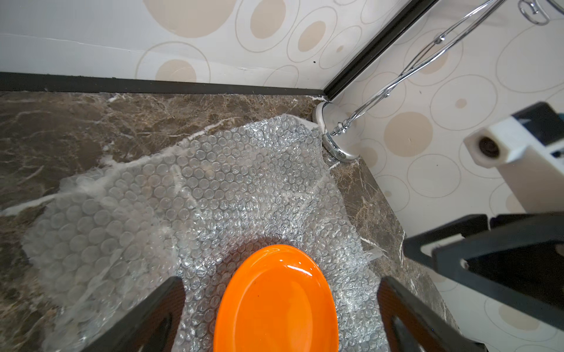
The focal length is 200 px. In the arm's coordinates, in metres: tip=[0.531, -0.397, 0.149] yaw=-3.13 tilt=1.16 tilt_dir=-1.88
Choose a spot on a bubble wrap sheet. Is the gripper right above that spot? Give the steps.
Bubble wrap sheet: pixel (179, 211)
Going straight down, the gripper lands at: (199, 301)
Offset right in the picture ≈ -0.037 m
Offset up in the picture ≈ 0.073 m
Picture right, in the arm's axes = (cos(yaw), sin(yaw)) = (cos(-3.13), sin(-3.13)) = (-1.000, -0.012)
Picture up, in the arm's axes = (-sin(yaw), cos(yaw)) = (0.012, -1.000)
Move = offset right * picture right + offset up * picture up = -0.037 * (-1.000, -0.012) + 0.073 * (0.012, -1.000) = (0.038, -0.073) m
Target = tip + move = (0.531, -0.397) + (0.038, -0.073) = (0.569, -0.470) m
Length of the move = sqrt(0.038^2 + (-0.073)^2) = 0.082 m
Lined up (within 0.02 m)? 0.082 >= 0.02, so no
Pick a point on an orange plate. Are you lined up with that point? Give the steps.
Orange plate: pixel (277, 313)
Going straight down, the gripper lands at: (199, 301)
Offset right in the picture ≈ 0.086 m
Offset up in the picture ≈ -0.009 m
Picture right, in the arm's axes = (cos(yaw), sin(yaw)) = (cos(-3.13), sin(-3.13)) = (-1.000, -0.012)
Picture up, in the arm's axes = (-sin(yaw), cos(yaw)) = (0.012, -1.000)
Move = offset right * picture right + offset up * picture up = 0.086 * (-1.000, -0.012) + (-0.009) * (0.012, -1.000) = (-0.086, 0.008) m
Target = tip + move = (0.531, -0.397) + (-0.086, 0.008) = (0.445, -0.389) m
Length of the move = sqrt((-0.086)^2 + 0.008^2) = 0.086 m
Lined up (within 0.02 m)? 0.086 >= 0.02, so no
